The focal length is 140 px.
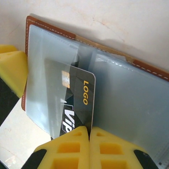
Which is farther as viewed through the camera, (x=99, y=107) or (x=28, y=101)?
(x=28, y=101)

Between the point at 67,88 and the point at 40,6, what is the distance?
0.239 feet

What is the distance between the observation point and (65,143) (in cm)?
7.1

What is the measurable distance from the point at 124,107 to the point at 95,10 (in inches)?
2.53

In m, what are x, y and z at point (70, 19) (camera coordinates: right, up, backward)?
(-0.010, 0.047, -0.100)

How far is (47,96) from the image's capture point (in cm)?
12.3

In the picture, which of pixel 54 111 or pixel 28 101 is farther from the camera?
pixel 28 101

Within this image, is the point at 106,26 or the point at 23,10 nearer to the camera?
the point at 106,26

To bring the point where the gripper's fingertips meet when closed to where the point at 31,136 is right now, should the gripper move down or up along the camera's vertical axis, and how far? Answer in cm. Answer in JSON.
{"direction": "down", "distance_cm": 3.6}

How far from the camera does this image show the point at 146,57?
0.08 meters

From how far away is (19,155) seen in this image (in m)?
0.23

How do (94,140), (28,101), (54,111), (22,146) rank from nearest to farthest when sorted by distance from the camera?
(94,140) < (54,111) < (28,101) < (22,146)

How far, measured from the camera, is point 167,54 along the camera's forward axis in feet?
0.23

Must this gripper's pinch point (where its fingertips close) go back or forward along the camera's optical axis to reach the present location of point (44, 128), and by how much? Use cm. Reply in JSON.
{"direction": "forward", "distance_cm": 4.5}

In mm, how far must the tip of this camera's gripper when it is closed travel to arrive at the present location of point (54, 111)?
41

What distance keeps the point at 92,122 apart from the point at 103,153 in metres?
0.02

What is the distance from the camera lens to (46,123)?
0.441 feet

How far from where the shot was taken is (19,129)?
0.663ft

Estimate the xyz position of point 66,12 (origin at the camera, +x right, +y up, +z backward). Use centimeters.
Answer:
(-1.3, 5.2, -10.1)

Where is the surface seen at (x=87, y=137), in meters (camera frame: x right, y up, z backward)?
(0.002, -0.029, -0.076)

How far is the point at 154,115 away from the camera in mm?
78

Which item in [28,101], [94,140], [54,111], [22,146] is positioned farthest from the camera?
[22,146]

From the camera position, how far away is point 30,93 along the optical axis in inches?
5.53

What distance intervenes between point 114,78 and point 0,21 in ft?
0.49

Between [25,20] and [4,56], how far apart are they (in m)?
0.04

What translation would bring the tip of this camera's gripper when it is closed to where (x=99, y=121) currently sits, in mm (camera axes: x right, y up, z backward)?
(7, 6, -8)
